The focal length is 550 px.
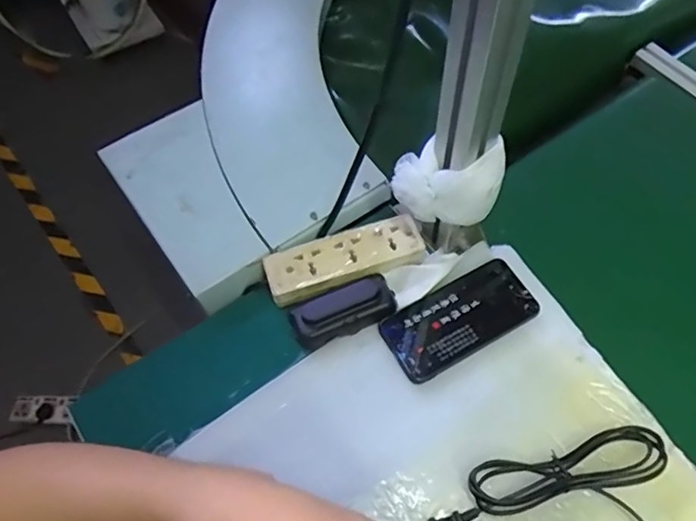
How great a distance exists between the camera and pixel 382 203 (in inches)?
25.89

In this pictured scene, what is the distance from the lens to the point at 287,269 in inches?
22.97

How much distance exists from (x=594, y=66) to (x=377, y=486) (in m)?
0.721

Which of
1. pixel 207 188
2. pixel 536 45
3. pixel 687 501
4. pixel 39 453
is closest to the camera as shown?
pixel 39 453

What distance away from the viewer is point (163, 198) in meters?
0.672

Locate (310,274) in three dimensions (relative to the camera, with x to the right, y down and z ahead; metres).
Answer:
(-0.039, 0.015, 0.584)

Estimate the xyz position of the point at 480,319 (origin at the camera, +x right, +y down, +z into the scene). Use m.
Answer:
(0.135, 0.060, 0.553)

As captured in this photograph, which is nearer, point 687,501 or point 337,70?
point 687,501

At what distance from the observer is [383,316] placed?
1.849 feet

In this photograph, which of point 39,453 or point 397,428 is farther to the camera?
point 397,428

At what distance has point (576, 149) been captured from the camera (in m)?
0.701

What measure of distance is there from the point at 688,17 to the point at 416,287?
2.217 ft

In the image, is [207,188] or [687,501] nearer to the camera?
[687,501]

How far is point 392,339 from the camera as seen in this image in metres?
0.547

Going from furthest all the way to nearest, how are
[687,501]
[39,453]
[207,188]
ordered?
[207,188], [687,501], [39,453]

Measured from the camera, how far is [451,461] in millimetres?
495

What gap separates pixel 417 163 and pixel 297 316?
0.640ft

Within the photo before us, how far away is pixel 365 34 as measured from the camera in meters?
0.840

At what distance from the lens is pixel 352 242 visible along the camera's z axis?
0.601 metres

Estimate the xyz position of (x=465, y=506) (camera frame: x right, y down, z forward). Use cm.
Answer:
(10.4, 21.7, 47.5)

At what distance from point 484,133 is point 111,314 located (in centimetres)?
145.4

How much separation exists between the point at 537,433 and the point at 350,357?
0.191 meters

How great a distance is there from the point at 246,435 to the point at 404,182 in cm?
27.8
